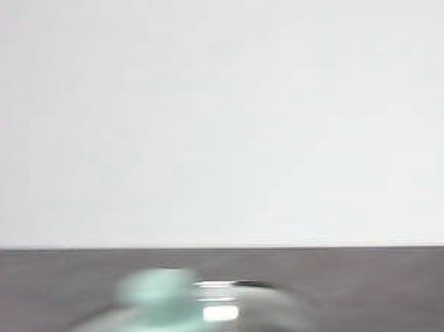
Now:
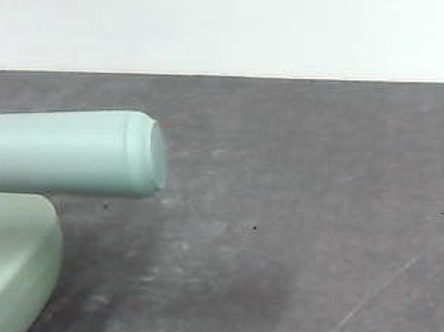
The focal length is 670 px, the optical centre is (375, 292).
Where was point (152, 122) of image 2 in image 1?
out of view
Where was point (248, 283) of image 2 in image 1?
out of view
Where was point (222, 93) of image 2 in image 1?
out of view
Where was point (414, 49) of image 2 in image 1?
out of view
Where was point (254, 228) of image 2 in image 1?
out of view
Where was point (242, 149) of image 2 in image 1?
out of view
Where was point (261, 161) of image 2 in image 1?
out of view
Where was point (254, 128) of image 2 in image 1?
out of view
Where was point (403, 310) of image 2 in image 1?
out of view
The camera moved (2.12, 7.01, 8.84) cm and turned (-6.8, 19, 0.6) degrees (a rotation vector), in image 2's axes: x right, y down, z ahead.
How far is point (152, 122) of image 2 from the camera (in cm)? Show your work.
Match in image 1: out of view, so can't triangulate
Depth by eye ≈ 24.6 cm
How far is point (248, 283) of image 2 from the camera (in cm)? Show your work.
Match in image 1: out of view, so can't triangulate
Depth by eye ≈ 37.2 cm
